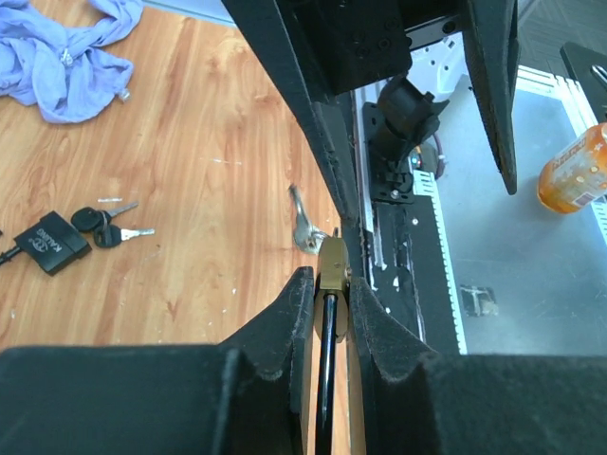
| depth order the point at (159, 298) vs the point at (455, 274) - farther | The point at (455, 274). |
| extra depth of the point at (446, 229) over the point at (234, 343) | 532 mm. |
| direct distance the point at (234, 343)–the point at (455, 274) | 551 mm. |
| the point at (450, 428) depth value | 31 mm. |
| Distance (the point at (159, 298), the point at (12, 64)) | 350 mm. |
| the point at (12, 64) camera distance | 533 mm. |
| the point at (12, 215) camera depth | 476 mm. |
